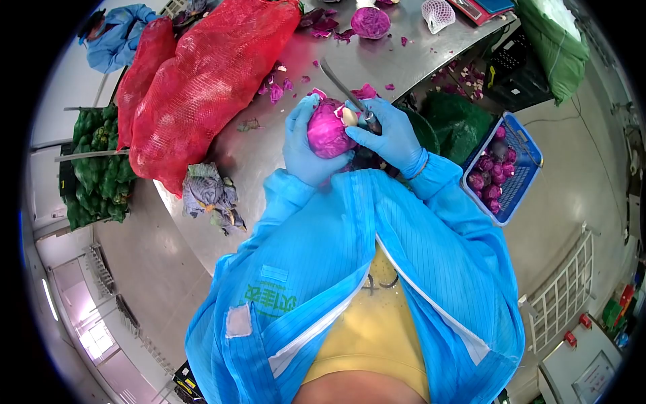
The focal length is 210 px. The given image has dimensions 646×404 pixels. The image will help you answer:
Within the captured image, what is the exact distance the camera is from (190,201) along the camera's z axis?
608 millimetres

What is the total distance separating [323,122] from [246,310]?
27.7 centimetres

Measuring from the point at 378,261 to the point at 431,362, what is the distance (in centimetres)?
11.8

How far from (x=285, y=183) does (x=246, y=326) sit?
0.25 meters

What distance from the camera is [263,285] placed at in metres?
0.19

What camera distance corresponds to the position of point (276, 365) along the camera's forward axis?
0.396 ft

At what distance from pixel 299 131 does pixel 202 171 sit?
0.47 meters

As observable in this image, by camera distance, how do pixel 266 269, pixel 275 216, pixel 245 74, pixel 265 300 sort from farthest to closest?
1. pixel 245 74
2. pixel 275 216
3. pixel 266 269
4. pixel 265 300

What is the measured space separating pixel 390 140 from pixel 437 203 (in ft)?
0.44

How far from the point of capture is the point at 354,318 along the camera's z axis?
0.17 m

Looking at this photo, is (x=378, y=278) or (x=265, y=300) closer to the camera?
(x=265, y=300)

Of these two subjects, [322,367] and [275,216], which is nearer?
[322,367]

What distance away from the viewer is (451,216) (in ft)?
1.06

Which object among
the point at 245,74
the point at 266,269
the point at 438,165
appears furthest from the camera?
the point at 245,74

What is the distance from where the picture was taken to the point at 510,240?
147.5 centimetres

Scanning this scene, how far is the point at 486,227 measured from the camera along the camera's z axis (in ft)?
1.06

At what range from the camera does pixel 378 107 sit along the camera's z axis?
28.3 cm

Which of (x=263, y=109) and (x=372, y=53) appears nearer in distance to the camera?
(x=372, y=53)

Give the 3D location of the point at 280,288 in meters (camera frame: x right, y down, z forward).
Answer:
(-0.058, 0.073, 0.188)

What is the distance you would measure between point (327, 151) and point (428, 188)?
0.568 feet

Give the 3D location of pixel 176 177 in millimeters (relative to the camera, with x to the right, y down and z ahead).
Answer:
(-690, -154, 669)

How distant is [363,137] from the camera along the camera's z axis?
293mm

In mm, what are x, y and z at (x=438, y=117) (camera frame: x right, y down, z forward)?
(580, -568, 1029)
